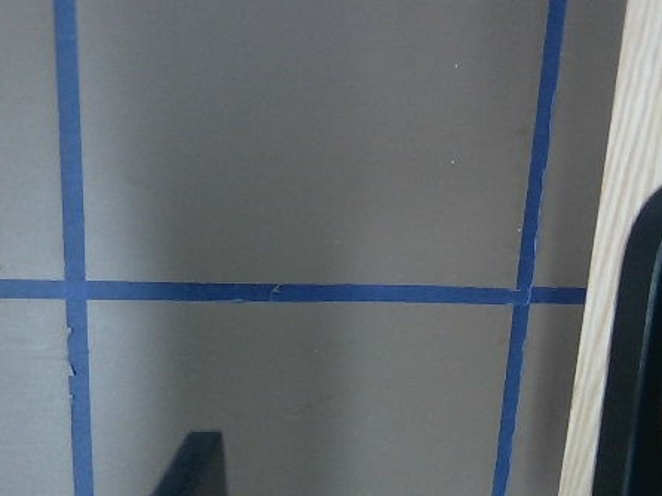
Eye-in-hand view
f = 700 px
Can you tell me whether the handle @ 633,418 or the spot at pixel 153,364 is closer to the camera?
[a] the handle @ 633,418
[b] the spot at pixel 153,364
[a] the handle @ 633,418
What distance separates the spot at pixel 57,220 from the camera?
[a] 352 millimetres
[b] 761 millimetres
[a] 352 millimetres
camera to the spot at pixel 546,40 distance pls
[a] 101 millimetres
[b] 154 millimetres
[c] 361 millimetres
[d] 236 millimetres
[c] 361 millimetres
Estimate the camera's range to the spot at pixel 312,458.
[a] 192 millimetres
[b] 395 millimetres
[b] 395 millimetres
Find the distance between the spot at pixel 312,458 and the handle @ 633,418.
[a] 415 millimetres
[b] 291 millimetres
[b] 291 millimetres
How far off is the spot at pixel 426,25 from whoever took this picture?
[a] 353 millimetres
[b] 226 millimetres
[a] 353 millimetres
Can you tell if the spot at pixel 306,27 is more than 200 millimetres away from the camera?
[a] No
[b] Yes
[b] Yes
